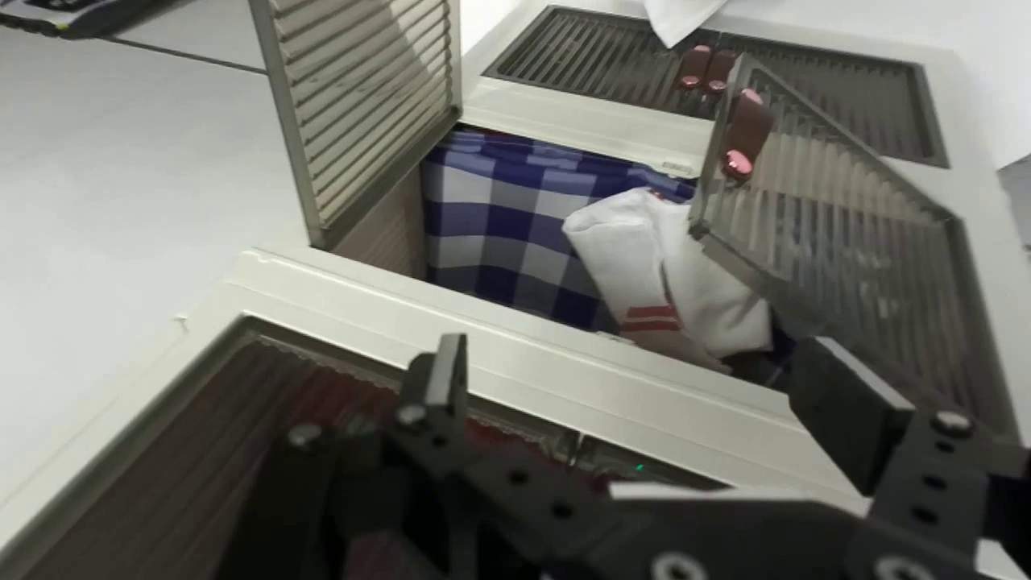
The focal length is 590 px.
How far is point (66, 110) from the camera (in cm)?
124.4
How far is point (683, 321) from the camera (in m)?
0.471
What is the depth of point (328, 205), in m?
0.371
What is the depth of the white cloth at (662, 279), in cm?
48.2
